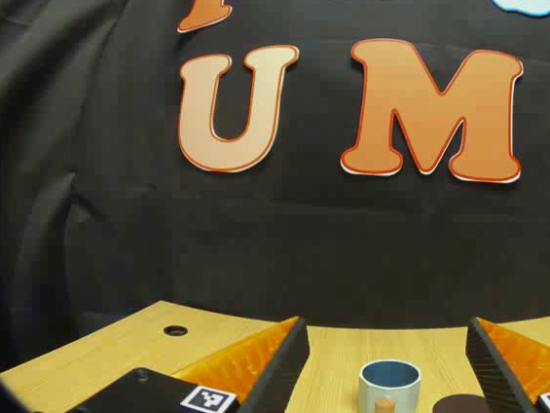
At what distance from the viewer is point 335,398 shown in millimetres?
355

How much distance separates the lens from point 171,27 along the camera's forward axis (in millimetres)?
748

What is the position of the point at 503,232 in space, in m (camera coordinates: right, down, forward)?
(0.467, 0.070, 0.518)

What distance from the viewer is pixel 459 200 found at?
21.56 inches

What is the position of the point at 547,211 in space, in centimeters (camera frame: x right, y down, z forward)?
(57.3, 2.3, 47.8)

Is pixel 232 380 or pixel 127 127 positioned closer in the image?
pixel 232 380

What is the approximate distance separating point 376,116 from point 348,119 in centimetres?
5.9

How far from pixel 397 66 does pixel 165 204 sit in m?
0.664

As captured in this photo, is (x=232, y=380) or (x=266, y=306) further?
(x=266, y=306)

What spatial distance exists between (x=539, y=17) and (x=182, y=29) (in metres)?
0.955

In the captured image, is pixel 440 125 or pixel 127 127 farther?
pixel 127 127

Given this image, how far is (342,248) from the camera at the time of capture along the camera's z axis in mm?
641

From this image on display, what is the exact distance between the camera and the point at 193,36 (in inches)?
28.47

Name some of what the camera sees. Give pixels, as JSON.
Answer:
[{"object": "dark round coaster", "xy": [461, 410]}, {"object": "pale blue cup", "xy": [388, 391]}]

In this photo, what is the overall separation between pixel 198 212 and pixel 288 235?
0.777ft

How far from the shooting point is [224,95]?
27.18 inches

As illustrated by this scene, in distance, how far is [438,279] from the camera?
1.888ft

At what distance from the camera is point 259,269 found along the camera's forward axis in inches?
27.73
